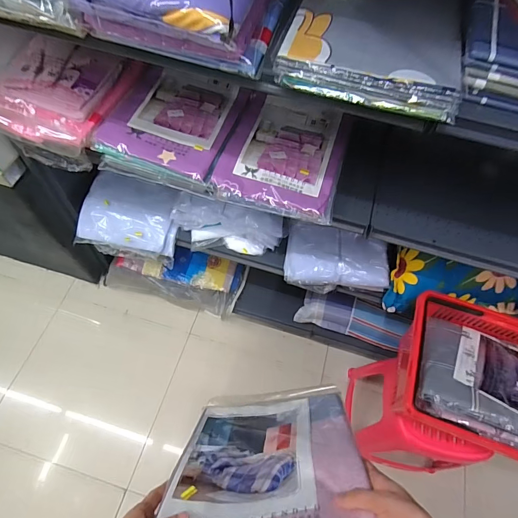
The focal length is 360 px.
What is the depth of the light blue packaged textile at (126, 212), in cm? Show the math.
Edge pixels: (80, 210), (178, 229)
Physical size ≈ 33.9 cm
Apparent size = √((178 - 80)² + (229 - 210)²) = 100 px
Depth = focal length · physical size / apparent size = 360 · 33.9 / 100 = 122.0 cm
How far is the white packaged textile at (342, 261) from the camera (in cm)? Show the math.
Edge pixels: (285, 252), (388, 269)
Physical size ≈ 33.6 cm
Apparent size = √((388 - 285)² + (269 - 252)²) = 104 px
Depth = focal length · physical size / apparent size = 360 · 33.6 / 104 = 116.3 cm
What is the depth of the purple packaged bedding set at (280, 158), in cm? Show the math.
Edge pixels: (221, 151), (338, 181)
Physical size ≈ 30.3 cm
Apparent size = √((338 - 221)² + (181 - 151)²) = 121 px
Depth = focal length · physical size / apparent size = 360 · 30.3 / 121 = 90.1 cm
